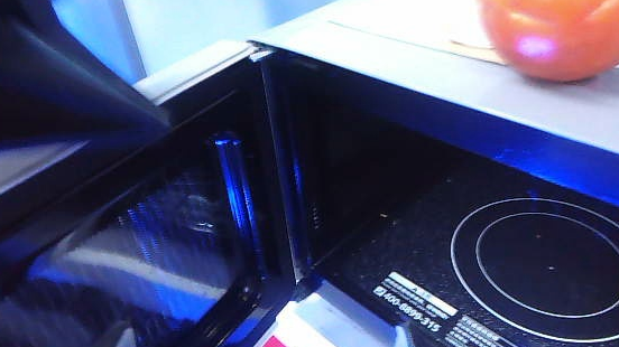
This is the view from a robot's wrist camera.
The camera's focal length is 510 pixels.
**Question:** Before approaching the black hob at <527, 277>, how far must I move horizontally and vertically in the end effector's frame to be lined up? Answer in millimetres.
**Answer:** Move the gripper 180mm to the right and 241mm down.

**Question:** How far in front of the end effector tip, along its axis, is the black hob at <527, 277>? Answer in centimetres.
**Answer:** The black hob at <527, 277>: 23.6cm.

